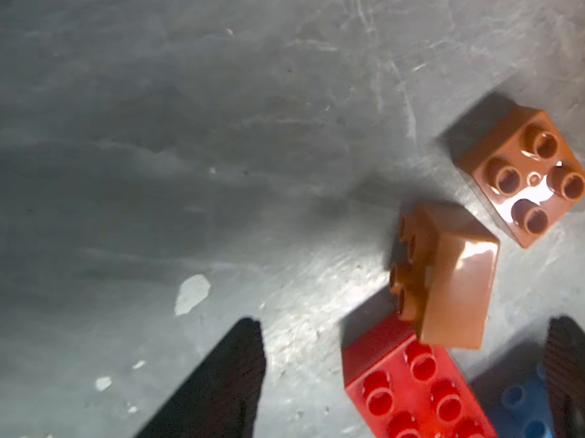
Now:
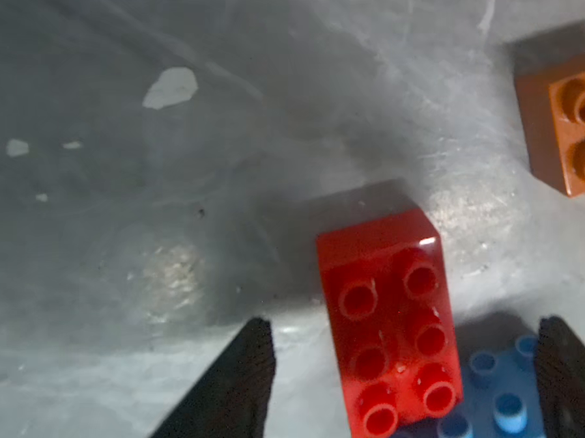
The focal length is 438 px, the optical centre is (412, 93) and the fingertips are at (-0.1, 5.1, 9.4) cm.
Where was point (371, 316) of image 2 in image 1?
[394, 411]
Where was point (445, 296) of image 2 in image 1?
[451, 368]
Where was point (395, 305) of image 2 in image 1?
[413, 392]
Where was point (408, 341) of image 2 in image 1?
[432, 415]
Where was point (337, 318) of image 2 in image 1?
[370, 420]
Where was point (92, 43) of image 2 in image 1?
[124, 288]
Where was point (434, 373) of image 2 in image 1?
[468, 427]
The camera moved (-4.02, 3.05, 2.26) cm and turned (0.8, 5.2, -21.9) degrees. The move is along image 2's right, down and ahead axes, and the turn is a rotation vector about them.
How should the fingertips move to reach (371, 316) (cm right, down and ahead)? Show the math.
Match in image 1: (394, 411)
Lens distortion: small, but non-square pixels can throw off triangulation
Depth by eye ~ 11.0 cm
Right of the camera ~ -1.0 cm
Down from the camera ~ 5.2 cm
Offset = (right, down, depth) - fingertips = (-1.0, 5.2, 11.0) - (-0.1, 5.1, 9.4) = (-0.9, 0.1, 1.6) cm
Between the fingers? maybe
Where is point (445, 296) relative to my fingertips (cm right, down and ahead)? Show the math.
Match in image 1: (451, 368)
Lens distortion: small
Corrected for the turn = (451, 368) rotated by (-0.8, -5.2, 21.9) degrees = (304, 365)
Disparity in x = 304 - 445 = -141 px
Pixels from centre = 304 - 412 = -108 px
Depth = (focal length * move right - pixels from centre * move ahead) / disparity = (438 * (-4.02) - (-108) * 2.26) / (-141) = (-1760.76 - (-244.08)) / (-141) = -1516.68 / (-141) = 10.8 cm
Right of the camera ~ 0.8 cm
Down from the camera ~ 4.7 cm
Offset = (right, down, depth) - fingertips = (0.8, 4.7, 10.8) - (-0.1, 5.1, 9.4) = (0.9, -0.4, 1.4) cm
Between the fingers? maybe
